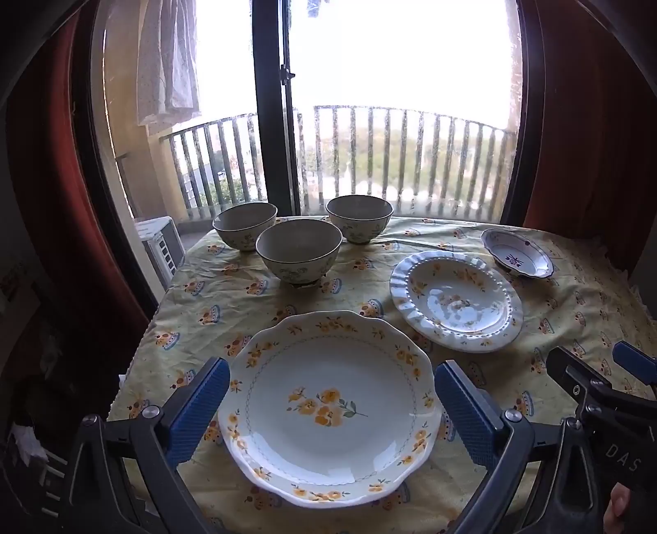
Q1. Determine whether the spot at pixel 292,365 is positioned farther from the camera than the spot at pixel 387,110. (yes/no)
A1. no

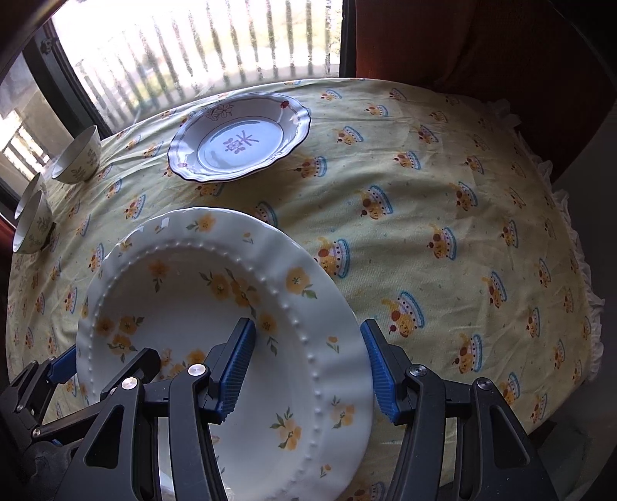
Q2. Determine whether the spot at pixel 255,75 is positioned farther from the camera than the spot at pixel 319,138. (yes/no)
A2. yes

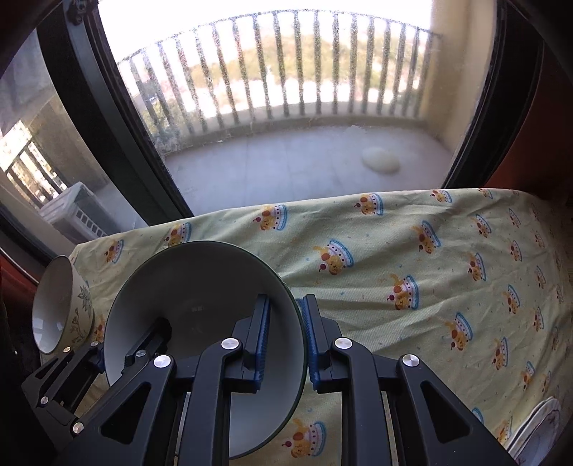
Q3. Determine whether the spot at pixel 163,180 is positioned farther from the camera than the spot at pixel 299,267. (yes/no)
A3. yes

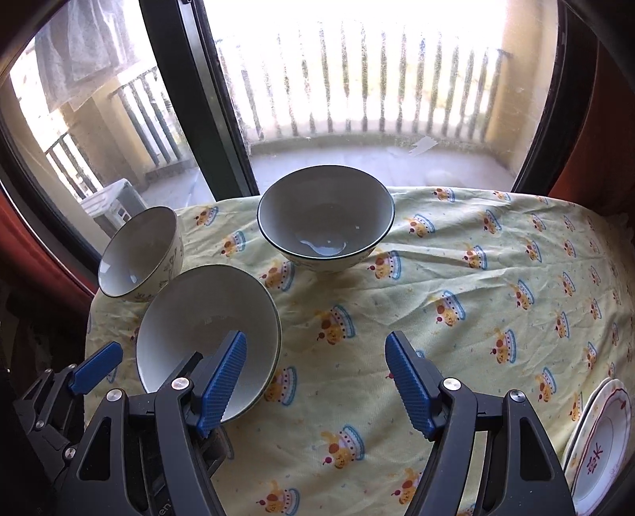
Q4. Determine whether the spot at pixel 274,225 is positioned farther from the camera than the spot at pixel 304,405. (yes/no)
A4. yes

